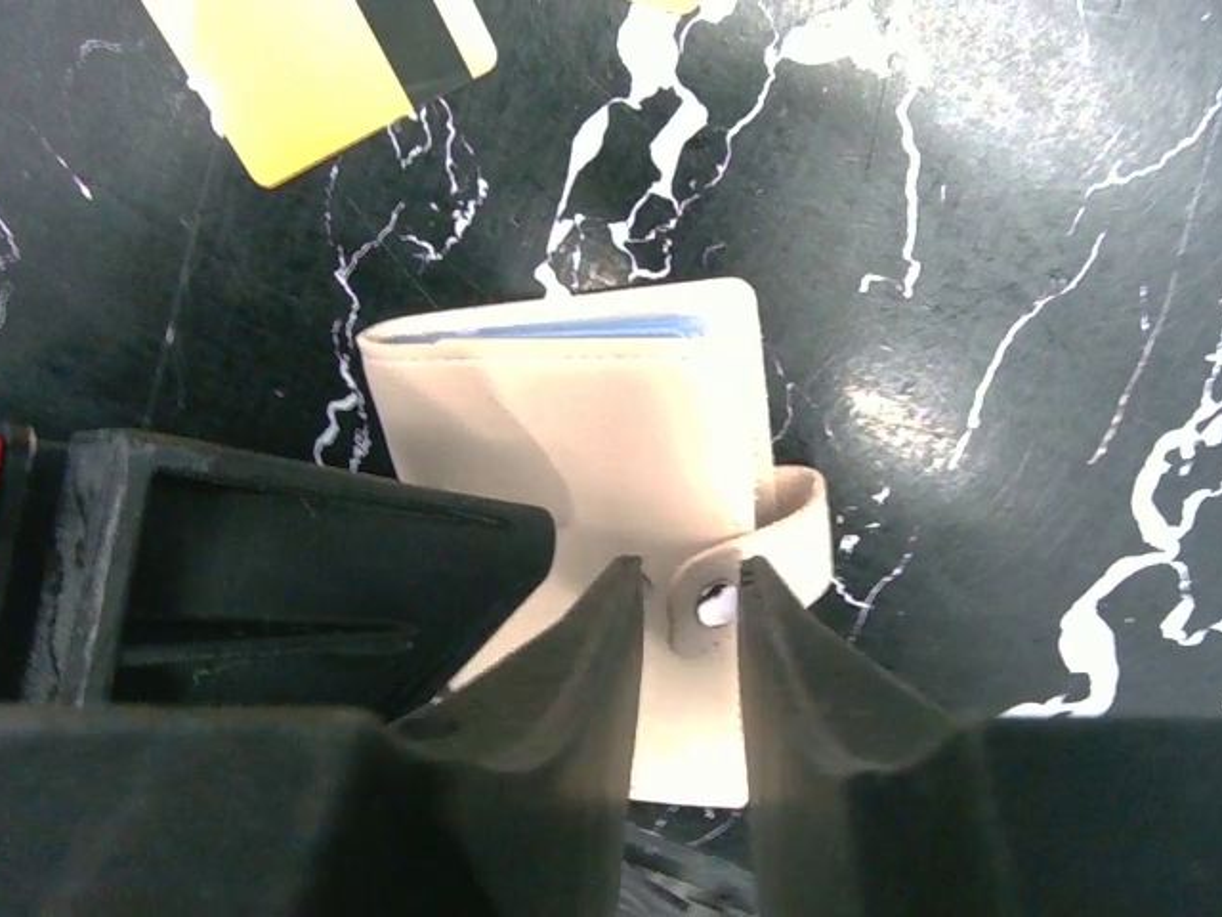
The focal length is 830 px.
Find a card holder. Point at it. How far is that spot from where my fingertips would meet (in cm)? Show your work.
Where the fingertips would meet: pixel (687, 573), depth ≈ 14.9 cm
Card holder: pixel (604, 428), depth ≈ 15.2 cm
Ahead = object depth - fingertip depth = 15.2 - 14.9 = 0.3 cm
Right of the fingertips ≈ -1.5 cm
Down from the fingertips ≈ -2.6 cm
Straight-line distance = √(ahead² + right² + down²) = √(0.3² + (-1.5)² + (-2.6)²) = 3.0 cm
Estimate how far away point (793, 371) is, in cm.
17.0
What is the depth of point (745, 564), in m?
0.14
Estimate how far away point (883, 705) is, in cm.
8.1
